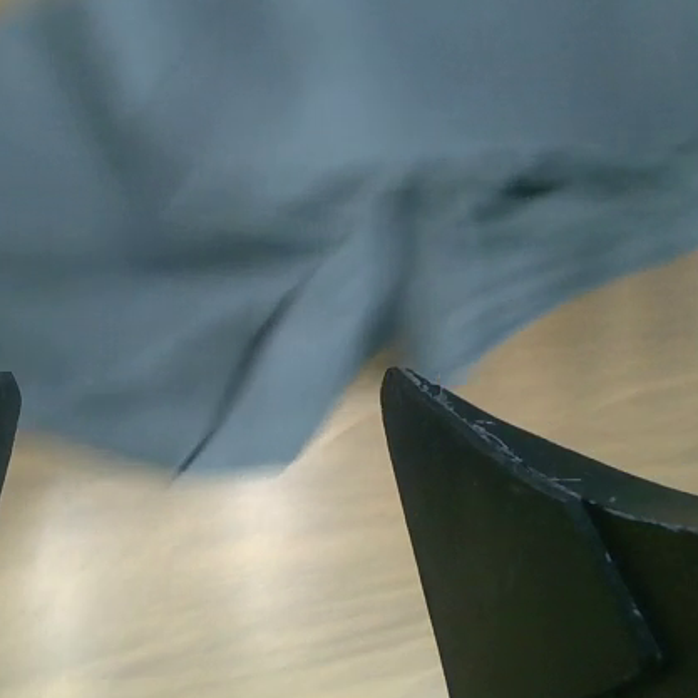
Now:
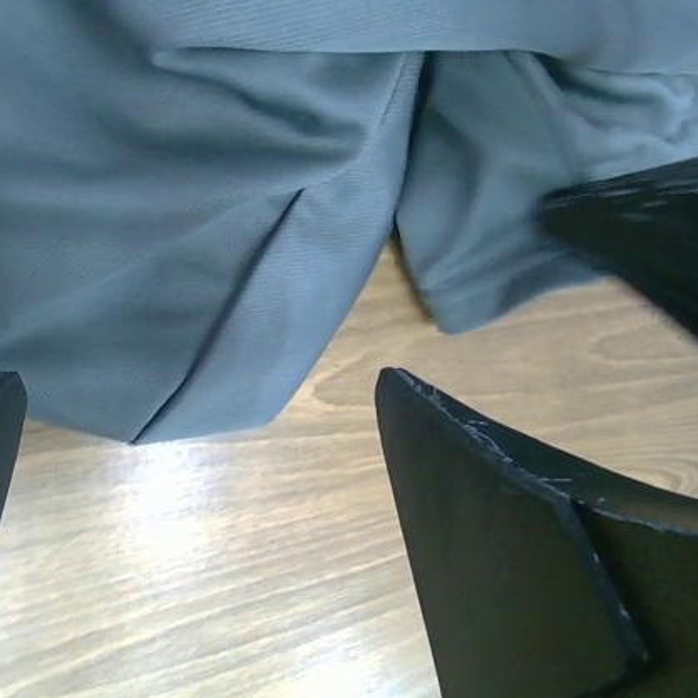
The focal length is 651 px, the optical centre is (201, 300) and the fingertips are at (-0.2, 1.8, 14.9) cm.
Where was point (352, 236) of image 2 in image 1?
[347, 310]
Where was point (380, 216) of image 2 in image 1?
[370, 293]
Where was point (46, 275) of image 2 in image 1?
[107, 341]
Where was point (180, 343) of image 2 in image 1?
[212, 391]
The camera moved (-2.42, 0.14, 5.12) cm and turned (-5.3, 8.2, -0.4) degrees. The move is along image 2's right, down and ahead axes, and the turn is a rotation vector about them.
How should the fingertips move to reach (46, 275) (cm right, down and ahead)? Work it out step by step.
Match in image 1: (107, 341)
Lens distortion: small
With the camera's turn undone = (107, 341) rotated by (5.3, -8.2, 0.4) degrees = (9, 280)
Parallax in x = 9 - 46 = -37 px
Pixels from centre = 9 - 201 = -192 px
Depth = (focal length * move right - pixels from centre * move ahead) / parallax = (651 * (-2.42) - (-192) * 5.12) / (-37) = (-1575.42 - (-983.04)) / (-37) = -592.38 / (-37) = 16.0 cm
Right of the camera = (x - centre x) * depth / focal length = (46 - 201) * 16.0 / 651 = -3.8 cm
Down from the camera = (y - centre y) * depth / focal length = (275 - 300) * 16.0 / 651 = -0.6 cm
Offset = (right, down, depth) - fingertips = (-3.8, -0.6, 16.0) - (-0.2, 1.8, 14.9) = (-3.6, -2.4, 1.1) cm
Between the fingers? no
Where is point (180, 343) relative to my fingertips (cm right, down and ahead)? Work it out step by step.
Match in image 1: (212, 391)
Lens distortion: small
With the camera's turn undone = (212, 391) rotated by (5.3, -8.2, 0.4) degrees = (118, 330)
Parallax in x = 118 - 180 = -62 px
Pixels from centre = 118 - 201 = -83 px
Depth = (focal length * move right - pixels from centre * move ahead) / parallax = (651 * (-2.42) - (-83) * 5.12) / (-62) = (-1575.42 - (-424.96)) / (-62) = -1150.46 / (-62) = 18.6 cm
Right of the camera = (x - centre x) * depth / focal length = (180 - 201) * 18.6 / 651 = -0.6 cm
Down from the camera = (y - centre y) * depth / focal length = (343 - 300) * 18.6 / 651 = 1.2 cm
Offset = (right, down, depth) - fingertips = (-0.6, 1.2, 18.6) - (-0.2, 1.8, 14.9) = (-0.4, -0.6, 3.7) cm
Between the fingers? no
